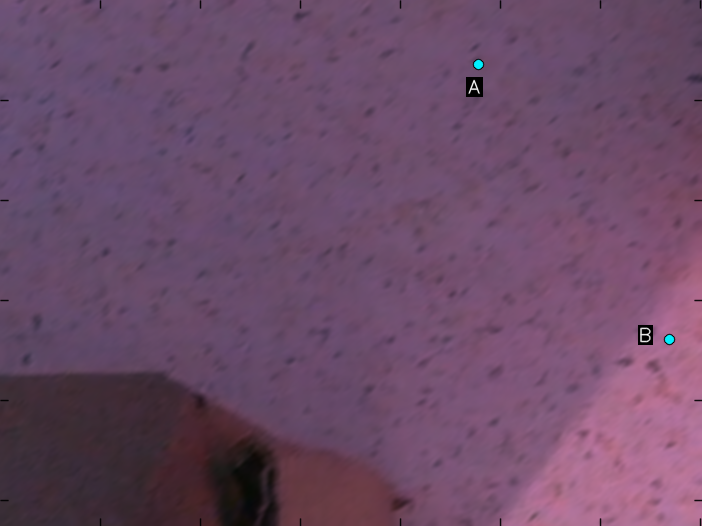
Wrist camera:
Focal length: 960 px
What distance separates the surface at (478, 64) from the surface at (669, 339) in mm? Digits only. 92
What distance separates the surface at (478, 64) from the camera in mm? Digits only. 281
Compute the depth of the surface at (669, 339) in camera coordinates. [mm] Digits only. 252
